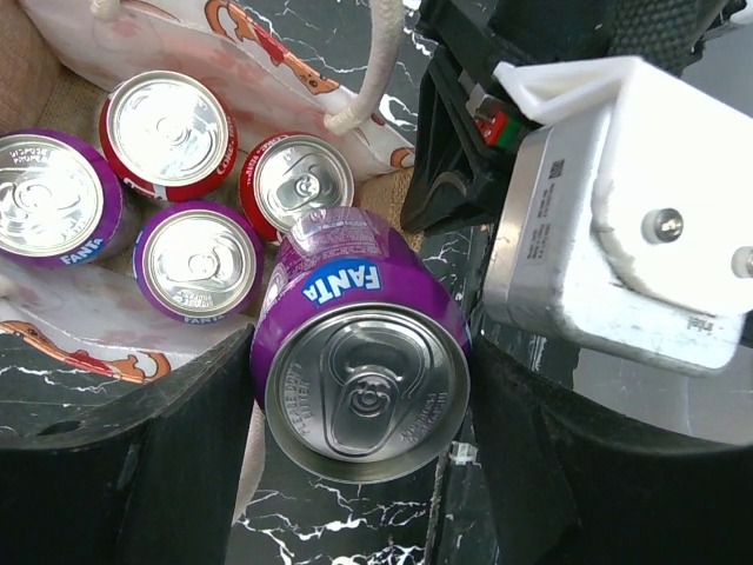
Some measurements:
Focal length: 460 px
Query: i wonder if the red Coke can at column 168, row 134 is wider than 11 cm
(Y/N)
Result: N.
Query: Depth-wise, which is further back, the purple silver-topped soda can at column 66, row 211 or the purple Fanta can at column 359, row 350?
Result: The purple silver-topped soda can is further.
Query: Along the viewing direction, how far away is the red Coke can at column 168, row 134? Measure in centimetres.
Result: About 21.9 cm from the camera.
